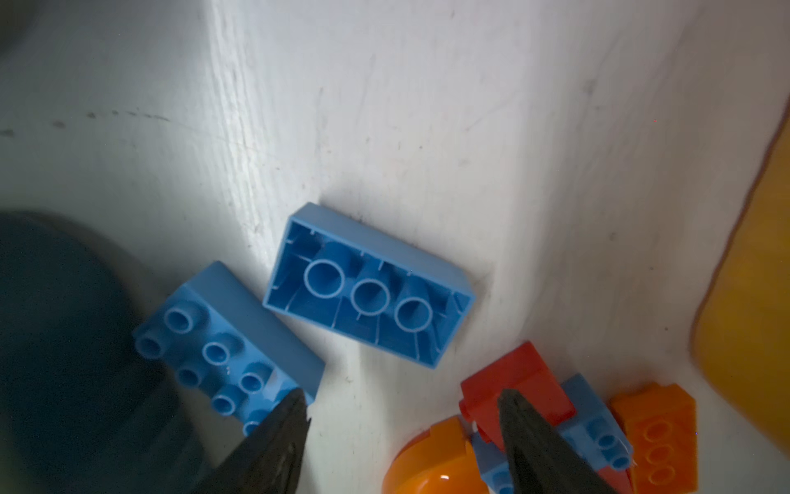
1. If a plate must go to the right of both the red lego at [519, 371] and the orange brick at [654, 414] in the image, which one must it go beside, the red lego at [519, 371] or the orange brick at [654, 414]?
The orange brick.
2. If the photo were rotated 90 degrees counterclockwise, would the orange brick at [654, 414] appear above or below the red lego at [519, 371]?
Above.
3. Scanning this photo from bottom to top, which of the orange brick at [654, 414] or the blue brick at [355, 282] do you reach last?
The blue brick.
